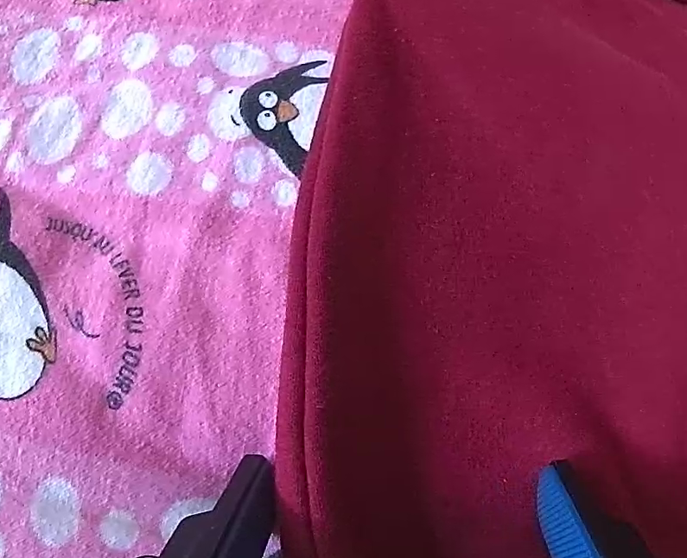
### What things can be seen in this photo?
A pink cloth printed with penguins, a dark red piece of fabric, and two gripper fingers.

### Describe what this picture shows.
A gripper is positioned over a folded dark red cloth item lying on a pink fabric with penguins, white dots and French text.

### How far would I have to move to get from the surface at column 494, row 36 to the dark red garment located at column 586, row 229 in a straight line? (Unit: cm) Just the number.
7.8

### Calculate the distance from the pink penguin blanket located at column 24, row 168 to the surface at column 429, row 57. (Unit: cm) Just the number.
12.9

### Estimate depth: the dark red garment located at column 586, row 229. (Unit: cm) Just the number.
14.2

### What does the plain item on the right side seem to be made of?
Soft knit fabric

